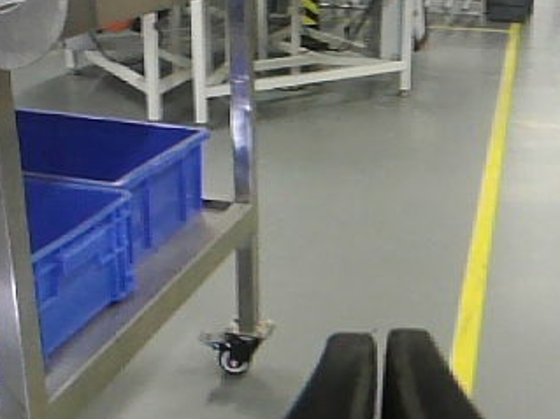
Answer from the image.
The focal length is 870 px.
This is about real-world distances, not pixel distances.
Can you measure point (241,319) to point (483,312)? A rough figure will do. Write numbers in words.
sixty-four centimetres
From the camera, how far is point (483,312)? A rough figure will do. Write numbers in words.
two hundred eleven centimetres
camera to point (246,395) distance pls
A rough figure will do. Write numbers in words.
one hundred eighty-one centimetres
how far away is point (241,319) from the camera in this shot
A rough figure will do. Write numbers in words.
one hundred eighty-four centimetres
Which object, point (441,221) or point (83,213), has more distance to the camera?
point (441,221)
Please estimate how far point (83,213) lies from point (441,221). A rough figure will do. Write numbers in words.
one hundred forty-six centimetres
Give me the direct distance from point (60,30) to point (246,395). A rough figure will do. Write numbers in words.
one hundred seven centimetres
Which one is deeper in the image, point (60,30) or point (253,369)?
point (253,369)
